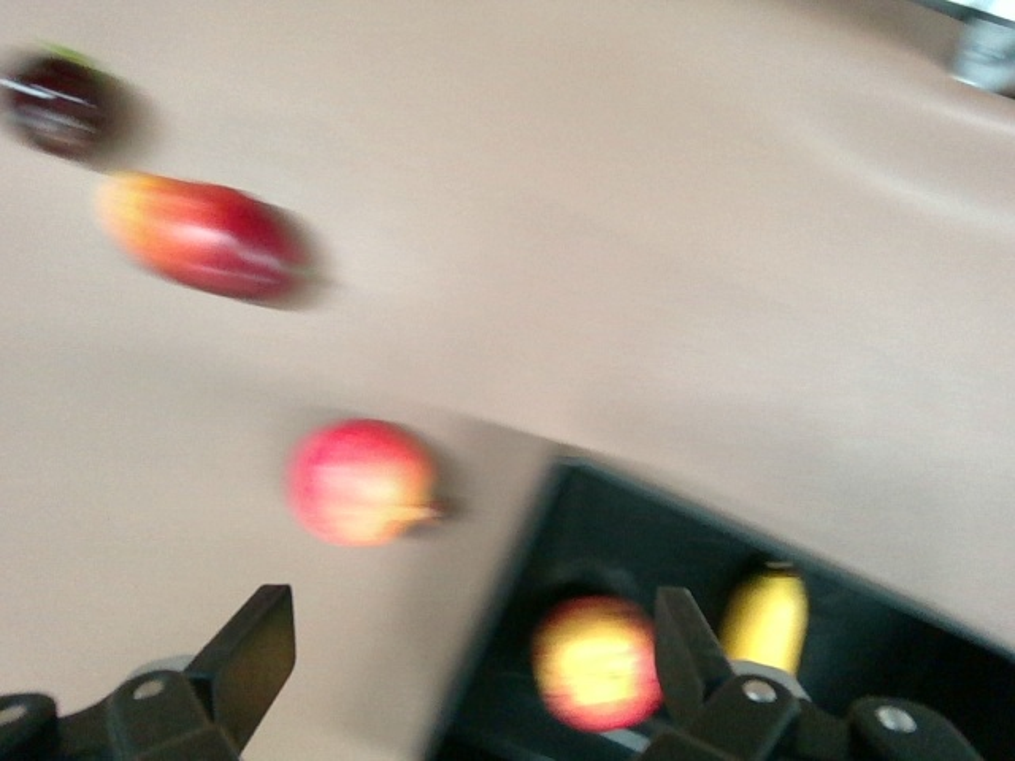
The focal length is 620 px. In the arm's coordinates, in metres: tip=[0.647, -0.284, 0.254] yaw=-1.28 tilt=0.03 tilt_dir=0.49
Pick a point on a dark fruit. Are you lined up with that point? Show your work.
Dark fruit: at (57, 99)
Going straight down, the gripper lands at: (500, 457)
Error right in the picture ≈ -0.257 m
Error up in the picture ≈ 0.226 m
Picture right, in the arm's axes = (cos(yaw), sin(yaw)) = (cos(-1.28), sin(-1.28)) = (0.287, -0.958)
Picture up, in the arm's axes = (-sin(yaw), cos(yaw)) = (0.958, 0.287)
Move = error right × picture right + error up × picture up = -0.257 × (0.287, -0.958) + 0.226 × (0.958, 0.287) = (0.143, 0.311) m
Target = tip + move = (0.647, -0.284) + (0.143, 0.311) = (0.790, 0.027) m
Length of the move = √(0.143² + 0.311²) = 0.342 m
Lined up (within 0.02 m)? 0.342 ≥ 0.02, so no
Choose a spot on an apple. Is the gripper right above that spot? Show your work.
Apple: at (593, 642)
Going straight down, the gripper lands at: (500, 457)
Error right in the picture ≈ 0.055 m
Error up in the picture ≈ -0.101 m
Picture right, in the arm's axes = (cos(yaw), sin(yaw)) = (cos(-1.28), sin(-1.28)) = (0.287, -0.958)
Picture up, in the arm's axes = (-sin(yaw), cos(yaw)) = (0.958, 0.287)
Move = error right × picture right + error up × picture up = 0.055 × (0.287, -0.958) + (-0.101) × (0.958, 0.287) = (-0.081, -0.082) m
Target = tip + move = (0.647, -0.284) + (-0.081, -0.082) = (0.566, -0.366) m
Length of the move = √((-0.081)² + (-0.082)²) = 0.115 m
Lined up (within 0.02 m)? 0.115 ≥ 0.02, so no
